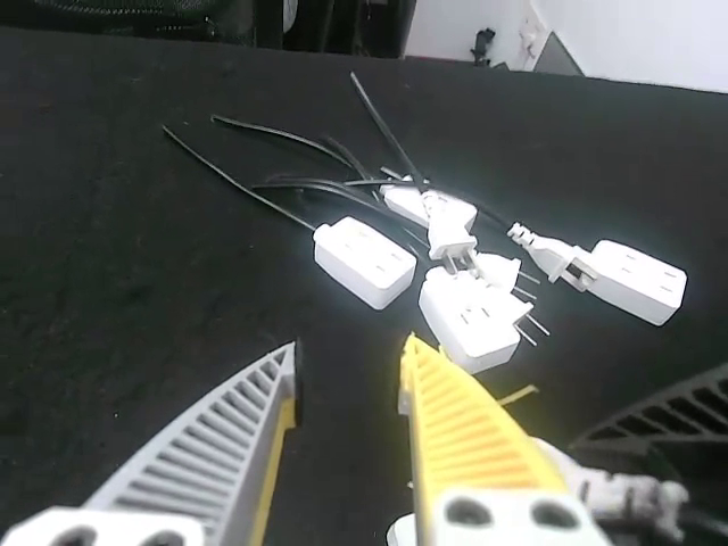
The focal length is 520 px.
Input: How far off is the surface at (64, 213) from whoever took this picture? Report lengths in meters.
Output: 0.281 meters.
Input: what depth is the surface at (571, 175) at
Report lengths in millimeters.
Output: 362 millimeters.
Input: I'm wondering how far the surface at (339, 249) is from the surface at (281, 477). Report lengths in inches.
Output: 4.4 inches.
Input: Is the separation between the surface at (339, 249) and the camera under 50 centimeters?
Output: Yep.
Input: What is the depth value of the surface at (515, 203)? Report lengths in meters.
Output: 0.336 meters.
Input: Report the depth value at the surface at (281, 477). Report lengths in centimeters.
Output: 20.9 centimeters.
